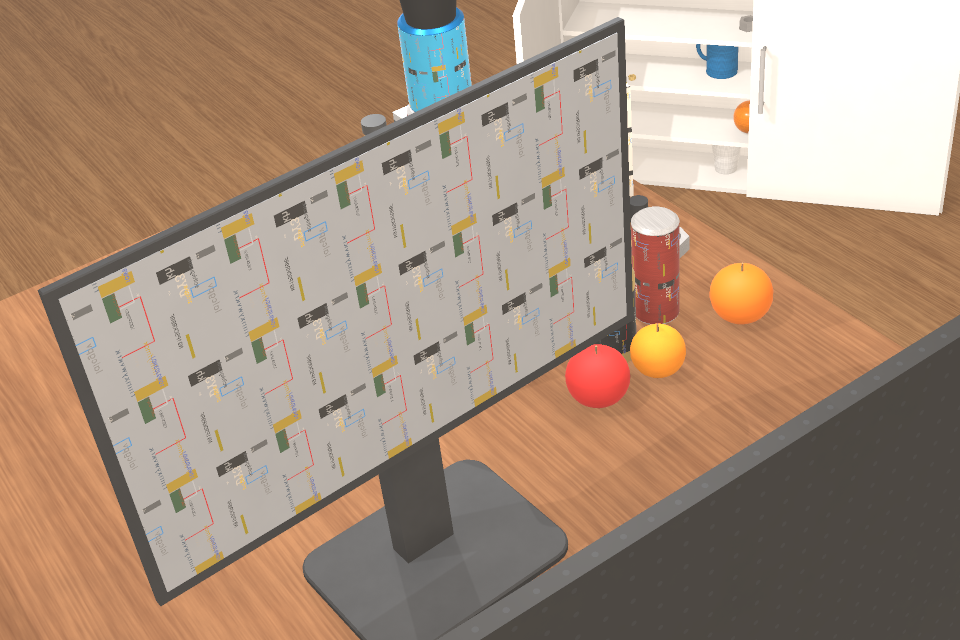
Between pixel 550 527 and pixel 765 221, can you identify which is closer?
pixel 550 527

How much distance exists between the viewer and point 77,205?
3.501 meters

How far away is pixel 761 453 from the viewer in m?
1.085

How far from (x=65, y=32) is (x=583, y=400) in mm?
3386

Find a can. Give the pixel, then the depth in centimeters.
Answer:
[434,61], 147.8 centimeters

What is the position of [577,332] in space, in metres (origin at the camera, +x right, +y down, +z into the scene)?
(0.092, 0.012, 1.269)

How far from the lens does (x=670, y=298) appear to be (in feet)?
4.977

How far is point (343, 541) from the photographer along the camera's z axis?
1317 mm

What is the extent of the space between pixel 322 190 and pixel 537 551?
461mm

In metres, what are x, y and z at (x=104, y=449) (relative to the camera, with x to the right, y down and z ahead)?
(-0.274, 0.095, 0.981)

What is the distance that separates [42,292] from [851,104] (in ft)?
7.985

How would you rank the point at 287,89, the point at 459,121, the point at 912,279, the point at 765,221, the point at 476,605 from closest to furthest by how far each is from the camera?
the point at 459,121, the point at 476,605, the point at 912,279, the point at 765,221, the point at 287,89

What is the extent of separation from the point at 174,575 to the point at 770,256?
219.6 centimetres

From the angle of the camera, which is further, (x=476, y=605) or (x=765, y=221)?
(x=765, y=221)

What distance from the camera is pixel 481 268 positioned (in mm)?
1145

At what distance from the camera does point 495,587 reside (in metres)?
1.254

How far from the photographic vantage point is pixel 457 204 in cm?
109.1

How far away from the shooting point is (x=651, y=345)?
1.438 metres
